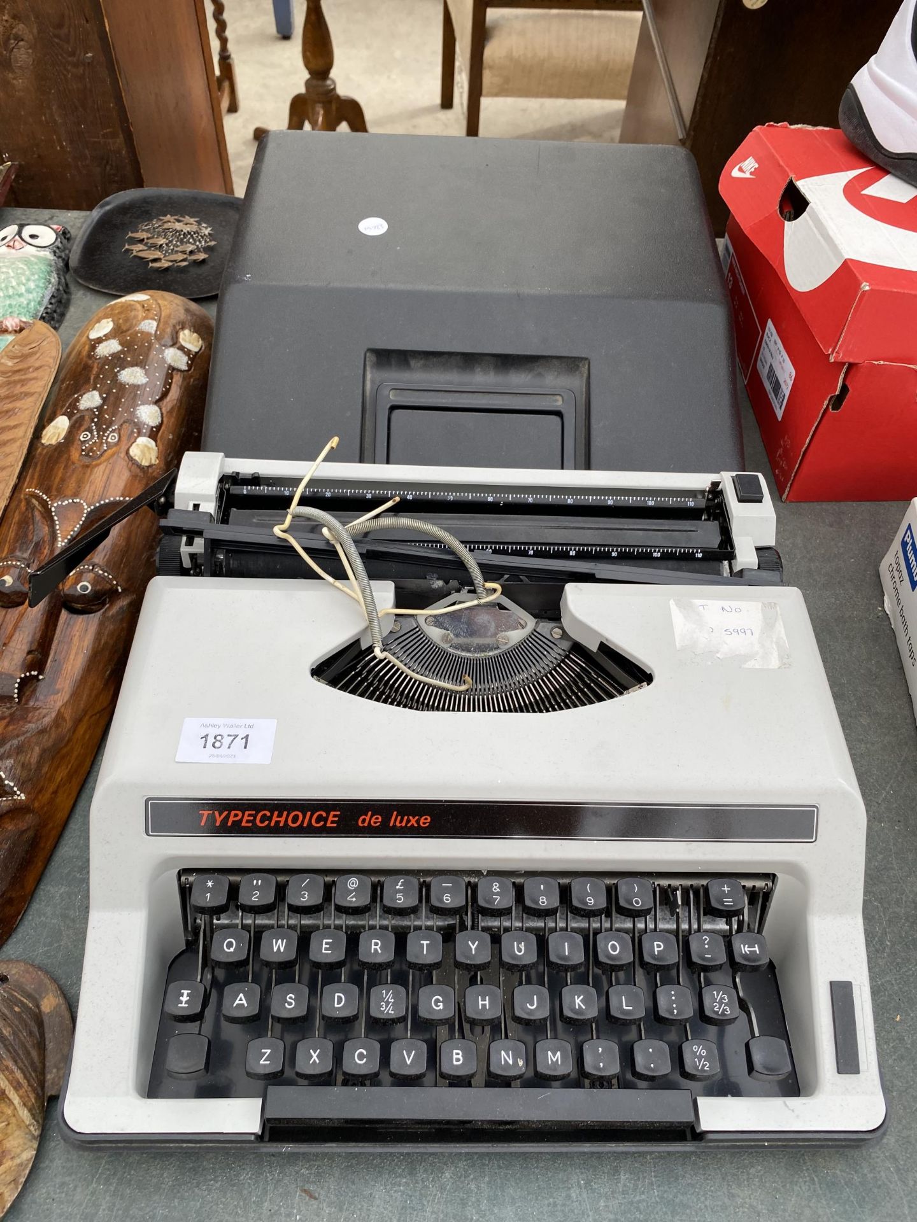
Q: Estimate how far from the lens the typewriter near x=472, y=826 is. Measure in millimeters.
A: 620 millimeters
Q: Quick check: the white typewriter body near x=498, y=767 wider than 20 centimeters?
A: Yes
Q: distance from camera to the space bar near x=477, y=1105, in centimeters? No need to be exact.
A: 60 centimeters
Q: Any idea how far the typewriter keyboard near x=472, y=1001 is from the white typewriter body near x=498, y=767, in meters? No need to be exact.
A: 0.09 meters
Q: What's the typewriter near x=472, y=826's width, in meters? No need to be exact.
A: 0.31 meters
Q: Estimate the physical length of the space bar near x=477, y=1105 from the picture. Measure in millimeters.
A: 163 millimeters
